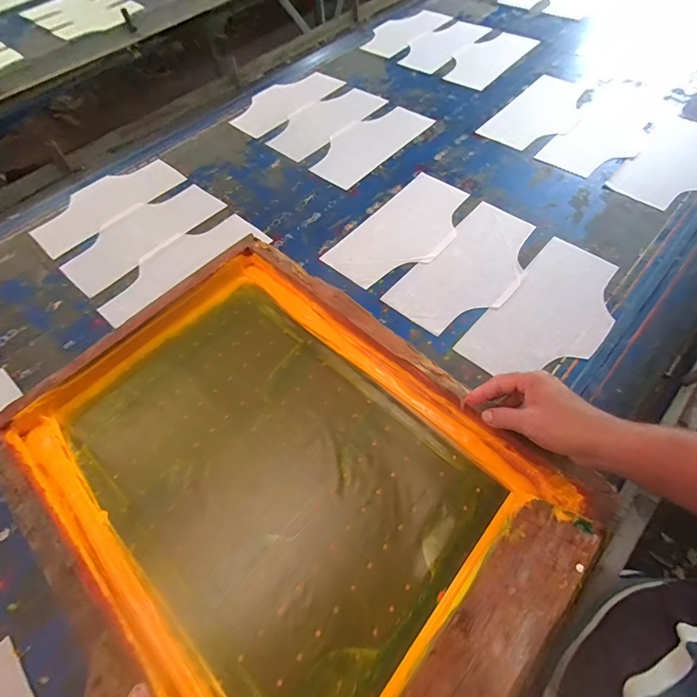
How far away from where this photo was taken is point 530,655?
1.094 feet

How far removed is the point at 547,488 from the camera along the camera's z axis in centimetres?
47.0

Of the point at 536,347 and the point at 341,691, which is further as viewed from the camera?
the point at 536,347

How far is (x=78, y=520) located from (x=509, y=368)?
646 mm

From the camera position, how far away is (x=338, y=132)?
3.109 feet

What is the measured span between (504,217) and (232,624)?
0.80m

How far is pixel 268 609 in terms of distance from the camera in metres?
0.45

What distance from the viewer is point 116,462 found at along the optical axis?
21.58 inches

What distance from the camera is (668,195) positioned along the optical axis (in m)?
0.77

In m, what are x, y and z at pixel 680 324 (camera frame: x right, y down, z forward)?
(0.573, -0.042, 0.649)

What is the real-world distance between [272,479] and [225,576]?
0.12 meters

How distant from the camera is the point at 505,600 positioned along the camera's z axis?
0.38 metres

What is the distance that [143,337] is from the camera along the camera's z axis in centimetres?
64.2

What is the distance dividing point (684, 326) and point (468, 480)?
1.619 ft

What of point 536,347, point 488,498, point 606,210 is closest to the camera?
point 488,498

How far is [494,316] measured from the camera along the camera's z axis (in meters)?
0.64

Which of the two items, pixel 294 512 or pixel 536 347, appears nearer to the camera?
pixel 294 512

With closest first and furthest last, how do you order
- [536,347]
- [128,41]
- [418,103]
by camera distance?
[536,347], [418,103], [128,41]

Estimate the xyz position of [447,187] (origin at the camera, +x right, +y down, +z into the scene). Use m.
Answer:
(0.214, -0.349, 0.816)

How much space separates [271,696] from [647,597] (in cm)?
39.1

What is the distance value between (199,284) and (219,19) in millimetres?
1763

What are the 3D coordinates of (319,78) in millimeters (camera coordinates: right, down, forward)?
(-83, -770, 1076)

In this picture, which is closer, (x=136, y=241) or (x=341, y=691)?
(x=341, y=691)
